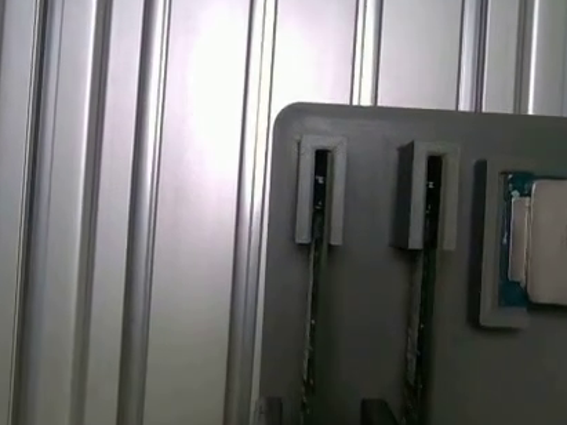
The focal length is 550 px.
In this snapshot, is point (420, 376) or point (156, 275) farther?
point (156, 275)

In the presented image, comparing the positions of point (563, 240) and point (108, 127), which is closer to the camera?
point (563, 240)

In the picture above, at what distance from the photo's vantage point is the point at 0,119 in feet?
0.666

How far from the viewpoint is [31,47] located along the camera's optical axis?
20.3 centimetres

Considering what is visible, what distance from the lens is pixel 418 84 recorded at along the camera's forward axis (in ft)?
0.668

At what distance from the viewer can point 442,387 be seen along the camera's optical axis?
0.637ft

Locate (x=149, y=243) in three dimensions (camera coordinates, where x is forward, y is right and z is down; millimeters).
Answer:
(205, -51, 12)

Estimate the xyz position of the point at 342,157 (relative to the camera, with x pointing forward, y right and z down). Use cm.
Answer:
(17.2, 1.9, -1.7)

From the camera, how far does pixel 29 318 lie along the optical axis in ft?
0.667

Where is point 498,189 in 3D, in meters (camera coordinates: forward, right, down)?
(0.186, 0.074, -0.008)

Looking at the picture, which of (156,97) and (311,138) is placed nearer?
(311,138)

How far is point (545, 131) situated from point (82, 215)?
6.82 inches

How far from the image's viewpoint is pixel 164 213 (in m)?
0.203

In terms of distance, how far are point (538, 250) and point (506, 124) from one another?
4.7cm

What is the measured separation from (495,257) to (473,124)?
0.158ft

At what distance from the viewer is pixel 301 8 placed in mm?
204

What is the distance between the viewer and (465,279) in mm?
194

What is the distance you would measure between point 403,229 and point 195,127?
0.280ft

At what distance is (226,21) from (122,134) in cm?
5.8

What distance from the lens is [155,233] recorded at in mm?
204

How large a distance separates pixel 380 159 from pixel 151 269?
9.4cm
